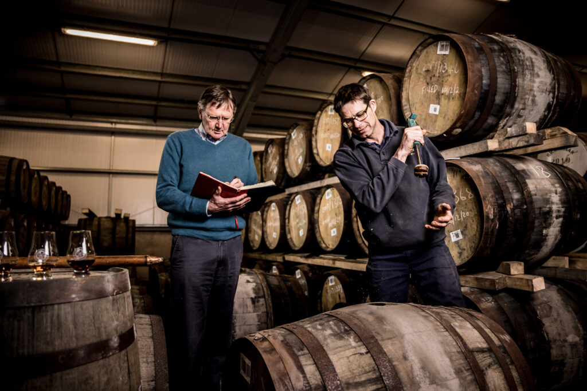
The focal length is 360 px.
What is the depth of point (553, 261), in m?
2.703
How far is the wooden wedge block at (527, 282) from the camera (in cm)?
225.2
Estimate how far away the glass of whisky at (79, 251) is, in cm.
146.8
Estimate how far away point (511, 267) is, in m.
2.385
